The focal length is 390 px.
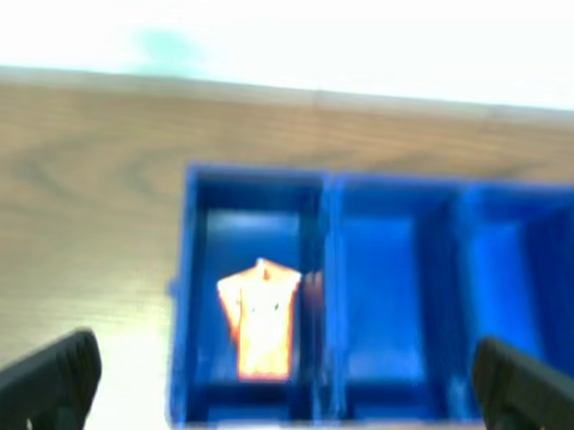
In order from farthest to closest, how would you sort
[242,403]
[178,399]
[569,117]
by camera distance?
1. [569,117]
2. [242,403]
3. [178,399]

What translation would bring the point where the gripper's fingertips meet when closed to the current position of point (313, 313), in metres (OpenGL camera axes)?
(0.021, -0.032, -0.170)

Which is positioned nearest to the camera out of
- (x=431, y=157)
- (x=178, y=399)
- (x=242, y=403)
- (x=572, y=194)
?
(x=178, y=399)

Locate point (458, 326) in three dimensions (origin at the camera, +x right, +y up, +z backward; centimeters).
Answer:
(12.3, -8.0, -28.0)

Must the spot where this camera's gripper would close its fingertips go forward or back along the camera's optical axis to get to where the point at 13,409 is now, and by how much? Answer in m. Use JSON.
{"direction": "back", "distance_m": 0.025}

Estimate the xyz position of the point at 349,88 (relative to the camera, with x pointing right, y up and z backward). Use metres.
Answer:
(0.064, 0.130, -0.400)

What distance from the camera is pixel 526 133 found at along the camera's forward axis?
1.400ft

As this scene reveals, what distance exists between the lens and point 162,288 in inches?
12.33

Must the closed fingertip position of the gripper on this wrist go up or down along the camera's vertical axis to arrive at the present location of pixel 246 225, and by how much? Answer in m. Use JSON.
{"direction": "up", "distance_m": 0.027}

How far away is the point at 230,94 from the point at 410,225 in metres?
0.21

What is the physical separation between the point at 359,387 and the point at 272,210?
15.7 cm

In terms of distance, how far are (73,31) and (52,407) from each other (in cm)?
29.3

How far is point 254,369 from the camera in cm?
26.0

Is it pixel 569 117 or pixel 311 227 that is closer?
pixel 311 227

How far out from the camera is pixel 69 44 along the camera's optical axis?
0.30 meters

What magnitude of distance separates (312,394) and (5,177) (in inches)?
12.00

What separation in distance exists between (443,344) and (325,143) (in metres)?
0.20

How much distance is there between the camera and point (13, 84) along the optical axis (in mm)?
348

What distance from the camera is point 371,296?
33.2cm

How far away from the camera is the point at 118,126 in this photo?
0.35m

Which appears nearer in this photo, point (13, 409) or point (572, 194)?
point (13, 409)

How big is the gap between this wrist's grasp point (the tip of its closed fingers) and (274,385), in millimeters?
212

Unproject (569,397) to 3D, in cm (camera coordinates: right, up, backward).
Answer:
(4.7, -3.0, -6.5)

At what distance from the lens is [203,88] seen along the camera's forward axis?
1.239ft

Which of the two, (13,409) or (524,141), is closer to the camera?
(13,409)

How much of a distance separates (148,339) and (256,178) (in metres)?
0.15

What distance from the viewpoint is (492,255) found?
35.8 cm
